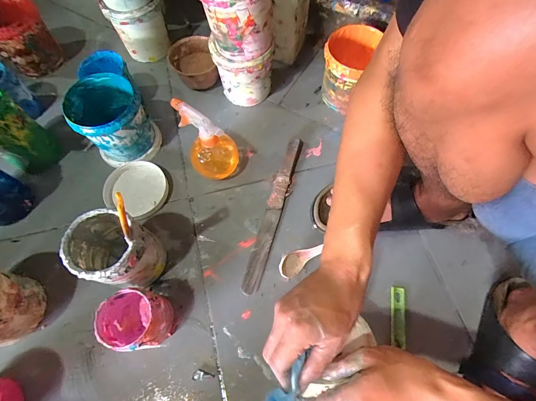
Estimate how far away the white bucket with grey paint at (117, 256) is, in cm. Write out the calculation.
Edges: (59, 250), (165, 250)
Real size ≈ 16.8 cm
Size in pixels = 165 − 59 = 106 px
Focal length ≈ 300 px
Distance from the camera = focal length × real size / size in pixels = 300 × 16.8 / 106 = 47.5 cm
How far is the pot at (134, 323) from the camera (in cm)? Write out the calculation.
Edges: (93, 320), (175, 320)
Real size ≈ 12.5 cm
Size in pixels = 175 − 93 = 82 px
Distance from the camera = focal length × real size / size in pixels = 300 × 12.5 / 82 = 45.7 cm
